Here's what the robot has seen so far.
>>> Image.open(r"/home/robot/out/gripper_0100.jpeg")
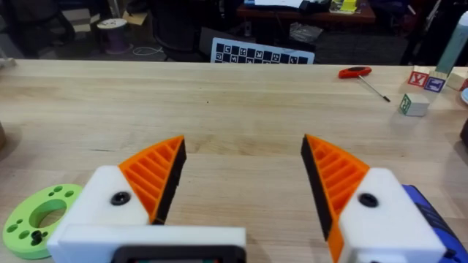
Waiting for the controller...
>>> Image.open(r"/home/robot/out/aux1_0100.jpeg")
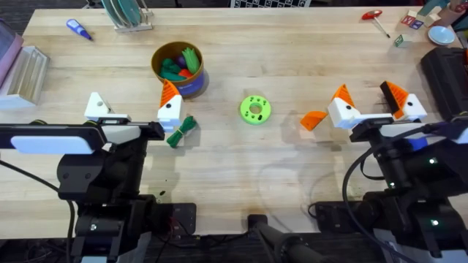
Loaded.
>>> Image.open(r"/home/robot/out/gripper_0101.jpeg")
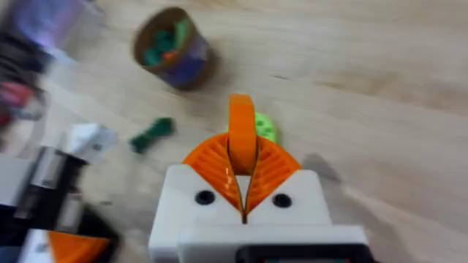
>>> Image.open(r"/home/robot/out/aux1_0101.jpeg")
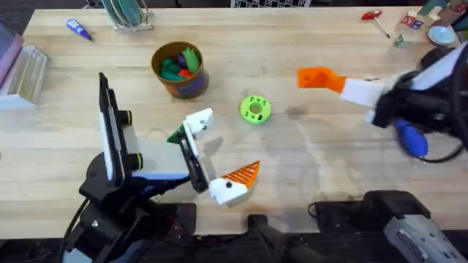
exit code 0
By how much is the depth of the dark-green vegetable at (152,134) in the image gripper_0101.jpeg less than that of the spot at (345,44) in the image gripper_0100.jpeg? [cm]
248.2 cm.
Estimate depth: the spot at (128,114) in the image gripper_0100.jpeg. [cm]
49.0 cm.
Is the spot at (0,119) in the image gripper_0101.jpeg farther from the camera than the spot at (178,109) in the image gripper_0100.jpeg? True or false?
True.
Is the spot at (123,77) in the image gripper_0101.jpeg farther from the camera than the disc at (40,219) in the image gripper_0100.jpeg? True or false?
True.
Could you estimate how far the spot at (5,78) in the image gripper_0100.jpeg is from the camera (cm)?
61.1 cm.
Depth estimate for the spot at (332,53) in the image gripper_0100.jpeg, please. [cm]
283.3 cm.
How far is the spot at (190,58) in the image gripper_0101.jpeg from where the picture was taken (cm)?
48.9 cm.
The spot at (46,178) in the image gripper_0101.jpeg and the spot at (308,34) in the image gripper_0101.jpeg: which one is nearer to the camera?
The spot at (46,178) in the image gripper_0101.jpeg.
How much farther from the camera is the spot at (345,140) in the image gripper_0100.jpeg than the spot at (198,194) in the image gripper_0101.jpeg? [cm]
29.1 cm.
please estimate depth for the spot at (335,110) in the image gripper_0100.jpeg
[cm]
49.5 cm.
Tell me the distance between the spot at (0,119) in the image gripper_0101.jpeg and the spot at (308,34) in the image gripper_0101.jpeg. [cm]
111.5 cm.
